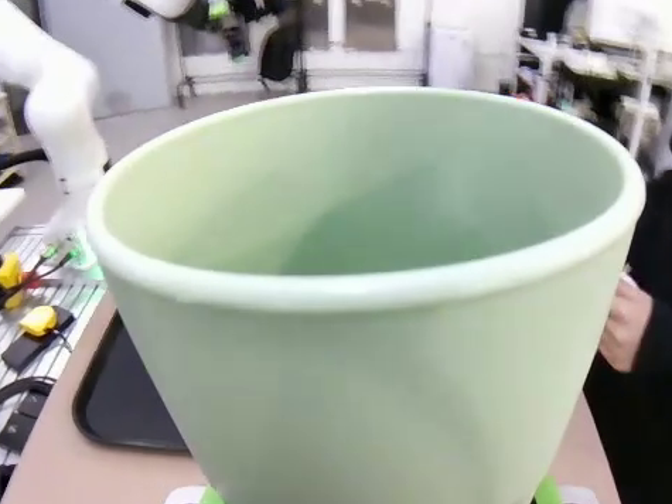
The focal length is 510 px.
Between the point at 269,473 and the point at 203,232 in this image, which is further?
the point at 203,232

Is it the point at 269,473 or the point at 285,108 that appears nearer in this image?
the point at 269,473

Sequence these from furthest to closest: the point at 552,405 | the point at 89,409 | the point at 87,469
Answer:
the point at 89,409
the point at 87,469
the point at 552,405

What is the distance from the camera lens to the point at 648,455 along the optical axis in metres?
0.510

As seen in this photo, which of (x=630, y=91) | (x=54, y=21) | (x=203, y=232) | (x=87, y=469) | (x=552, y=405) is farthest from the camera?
(x=54, y=21)

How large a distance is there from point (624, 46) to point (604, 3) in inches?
11.50

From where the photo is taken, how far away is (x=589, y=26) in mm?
2526

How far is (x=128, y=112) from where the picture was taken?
4032 mm

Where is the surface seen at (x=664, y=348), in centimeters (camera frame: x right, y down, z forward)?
(32.1, 9.0, 42.5)

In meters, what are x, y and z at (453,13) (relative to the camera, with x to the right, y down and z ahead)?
(0.926, -1.982, 3.854)

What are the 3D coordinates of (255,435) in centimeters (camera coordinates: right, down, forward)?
(-1.0, 2.3, 6.2)

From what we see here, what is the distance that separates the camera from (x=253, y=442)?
2.46 inches

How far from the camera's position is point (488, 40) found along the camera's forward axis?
3963 mm

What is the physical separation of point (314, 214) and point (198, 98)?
174.59 inches

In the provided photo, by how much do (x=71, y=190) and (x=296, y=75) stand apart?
11.224 feet

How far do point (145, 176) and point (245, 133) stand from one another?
2.6cm

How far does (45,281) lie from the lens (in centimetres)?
91.7

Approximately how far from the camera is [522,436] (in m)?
0.065

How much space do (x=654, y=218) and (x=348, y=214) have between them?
593mm

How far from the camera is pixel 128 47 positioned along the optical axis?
146.15 inches

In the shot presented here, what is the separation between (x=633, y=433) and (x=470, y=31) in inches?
159.20

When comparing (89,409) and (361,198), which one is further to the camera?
(89,409)

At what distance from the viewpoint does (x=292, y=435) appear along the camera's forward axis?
59 mm
